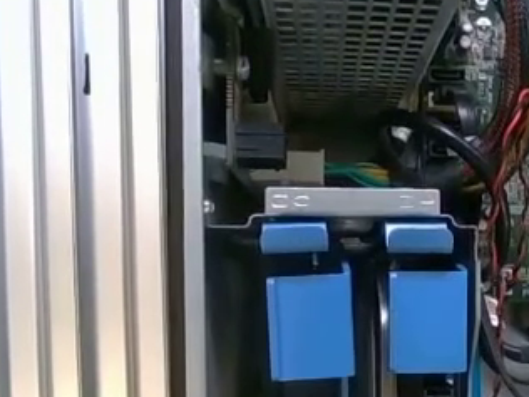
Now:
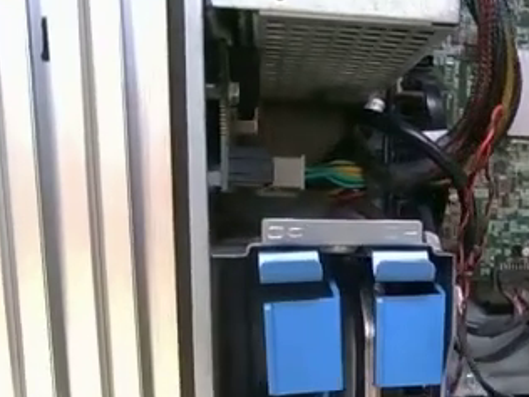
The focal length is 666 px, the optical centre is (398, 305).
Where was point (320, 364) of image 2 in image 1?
[329, 347]
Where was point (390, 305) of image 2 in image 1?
[405, 280]
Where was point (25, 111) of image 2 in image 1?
[64, 139]
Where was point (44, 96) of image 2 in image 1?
[82, 124]
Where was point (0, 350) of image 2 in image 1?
[29, 377]
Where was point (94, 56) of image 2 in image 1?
[131, 85]
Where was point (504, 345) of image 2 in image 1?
out of view
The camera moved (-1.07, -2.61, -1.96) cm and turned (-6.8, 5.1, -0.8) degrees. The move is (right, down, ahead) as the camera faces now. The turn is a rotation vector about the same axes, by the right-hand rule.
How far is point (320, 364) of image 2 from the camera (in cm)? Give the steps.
In image 1: (329, 347)
Lens distortion: small
With the camera's turn undone = (329, 347) rotated by (6.8, -5.1, 0.8) degrees = (268, 266)
Shift in y = 266 − 364 = -98 px
Pixels from centre = 266 − 305 = -39 px
Depth = (focal length × move down − pixels from centre × move ahead) ÷ shift = (666 × (-2.61) − (-39) × (-1.96)) ÷ (-98) = (-1738.26 − 76.44) ÷ (-98) = -1814.7 ÷ (-98) = 18.5 cm
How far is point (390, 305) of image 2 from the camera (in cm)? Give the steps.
In image 1: (405, 280)
Lens distortion: small
With the camera's turn undone = (405, 280) rotated by (6.8, -5.1, 0.8) degrees = (346, 200)
Shift in y = 200 − 305 = -105 px
Pixels from centre = 200 − 305 = -105 px
Depth = (focal length × move down − pixels from centre × move ahead) ÷ shift = (666 × (-2.61) − (-105) × (-1.96)) ÷ (-105) = (-1738.26 − 205.8) ÷ (-105) = -1944.06 ÷ (-105) = 18.5 cm
